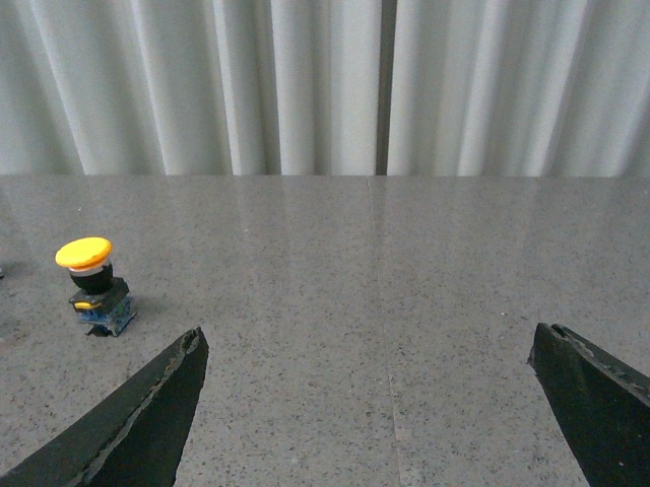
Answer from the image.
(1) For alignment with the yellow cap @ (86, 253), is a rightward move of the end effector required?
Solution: No.
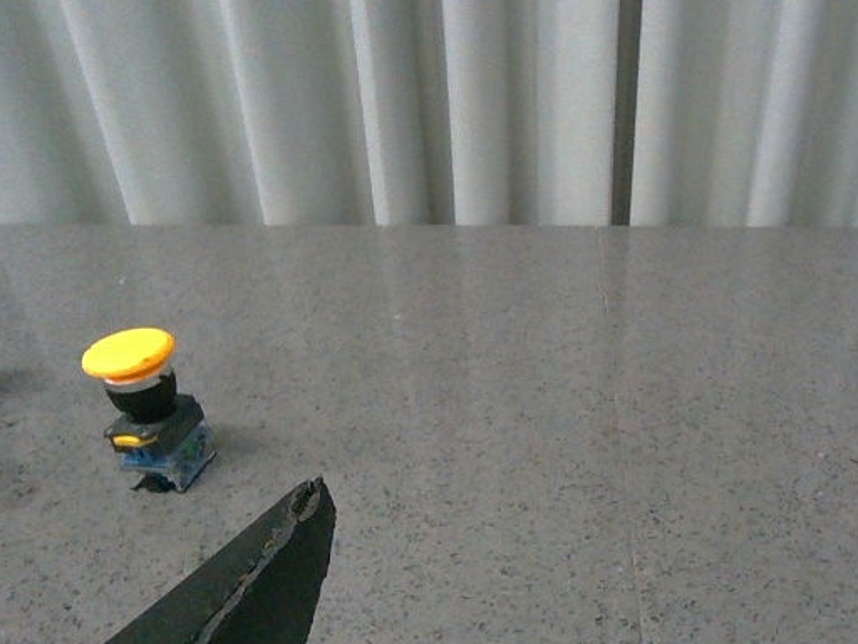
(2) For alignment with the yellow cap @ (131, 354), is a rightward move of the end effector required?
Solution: No.
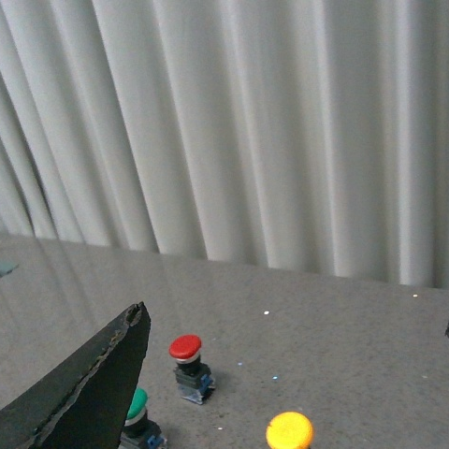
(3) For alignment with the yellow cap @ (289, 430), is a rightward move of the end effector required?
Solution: Yes.
